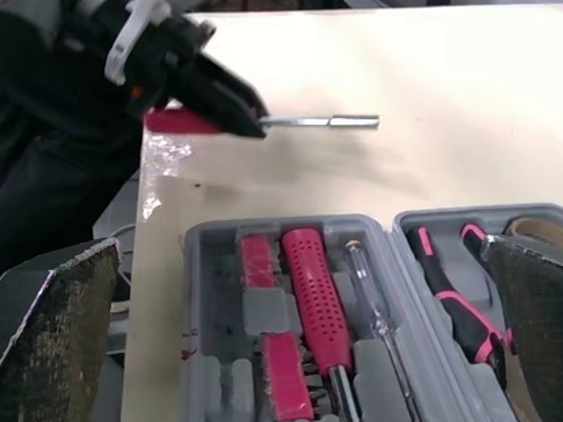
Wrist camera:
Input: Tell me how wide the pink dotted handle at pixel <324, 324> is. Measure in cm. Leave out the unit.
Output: 2.1
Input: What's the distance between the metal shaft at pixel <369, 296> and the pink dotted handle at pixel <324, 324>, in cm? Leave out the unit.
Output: 3.6
